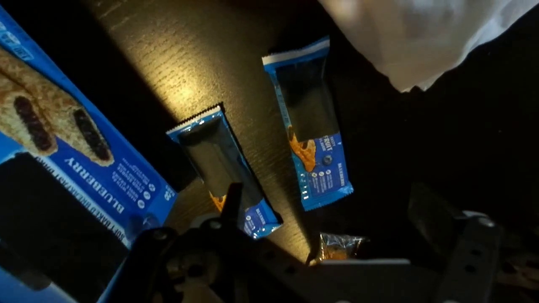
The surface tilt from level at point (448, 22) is 19°.
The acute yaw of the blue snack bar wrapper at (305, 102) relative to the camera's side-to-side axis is 75°.
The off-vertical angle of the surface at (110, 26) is 90°.
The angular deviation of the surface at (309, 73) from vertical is 70°.
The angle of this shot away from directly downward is 26°.
